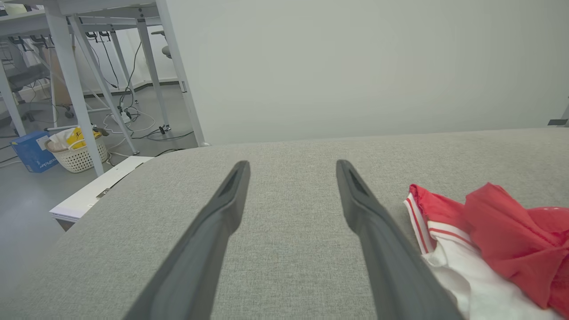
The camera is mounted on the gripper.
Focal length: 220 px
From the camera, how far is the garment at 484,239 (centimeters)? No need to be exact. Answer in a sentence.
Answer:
The garment at 484,239 appears at a camera distance of 19 centimeters.
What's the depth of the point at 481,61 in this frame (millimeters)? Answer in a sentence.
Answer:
The camera sees the point at 481,61 at a depth of 560 millimeters.
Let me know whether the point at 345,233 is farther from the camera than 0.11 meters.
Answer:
yes
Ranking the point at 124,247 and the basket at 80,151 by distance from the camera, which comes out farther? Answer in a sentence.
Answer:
Between the point at 124,247 and the basket at 80,151, the one lying at greater depth is the basket at 80,151.
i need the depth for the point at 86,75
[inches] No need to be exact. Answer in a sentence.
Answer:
In this image, the depth of the point at 86,75 is roughly 99 inches.
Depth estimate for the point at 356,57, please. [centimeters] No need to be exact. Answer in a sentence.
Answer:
Seen from the camera, the point at 356,57 lies at a depth of 58 centimeters.
